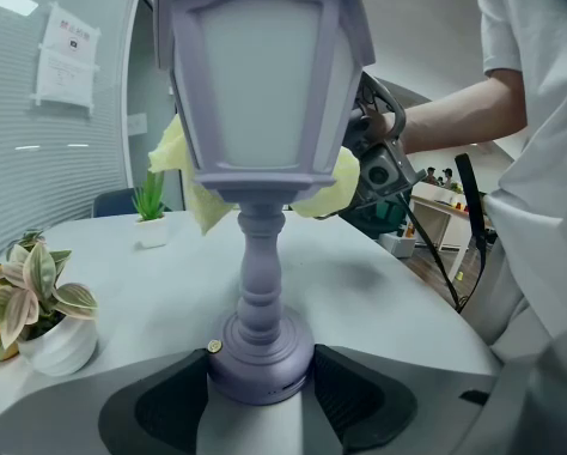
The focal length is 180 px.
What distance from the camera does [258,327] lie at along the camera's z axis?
0.281 feet

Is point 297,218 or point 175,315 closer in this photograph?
point 175,315

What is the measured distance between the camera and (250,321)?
89 millimetres

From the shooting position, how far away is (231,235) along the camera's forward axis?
12.44 inches

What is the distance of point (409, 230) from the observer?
76.41 inches

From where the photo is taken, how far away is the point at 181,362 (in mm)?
57

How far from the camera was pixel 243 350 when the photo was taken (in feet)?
0.261

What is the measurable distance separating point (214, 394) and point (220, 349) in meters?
0.029

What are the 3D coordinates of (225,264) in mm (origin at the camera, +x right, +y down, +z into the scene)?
(-74, 46, 218)

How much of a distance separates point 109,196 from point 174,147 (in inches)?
36.08

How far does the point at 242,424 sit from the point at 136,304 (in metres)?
0.143

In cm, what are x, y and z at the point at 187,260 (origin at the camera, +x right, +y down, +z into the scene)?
(-13.0, 4.2, 21.8)

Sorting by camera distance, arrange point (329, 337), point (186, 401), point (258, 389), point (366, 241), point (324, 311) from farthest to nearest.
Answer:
point (366, 241) → point (324, 311) → point (329, 337) → point (258, 389) → point (186, 401)

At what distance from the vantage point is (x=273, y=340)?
85mm

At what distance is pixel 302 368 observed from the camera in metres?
0.088

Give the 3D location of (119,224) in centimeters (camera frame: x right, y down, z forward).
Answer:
(-42.7, -2.5, 36.5)

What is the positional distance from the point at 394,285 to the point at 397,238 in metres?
2.046

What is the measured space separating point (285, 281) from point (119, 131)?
1256 millimetres

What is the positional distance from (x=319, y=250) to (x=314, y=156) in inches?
9.42

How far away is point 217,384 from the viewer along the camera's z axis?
0.237ft

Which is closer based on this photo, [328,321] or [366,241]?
[328,321]

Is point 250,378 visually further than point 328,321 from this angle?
No

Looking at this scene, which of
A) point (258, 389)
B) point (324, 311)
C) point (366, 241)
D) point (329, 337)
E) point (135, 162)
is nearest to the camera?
point (258, 389)
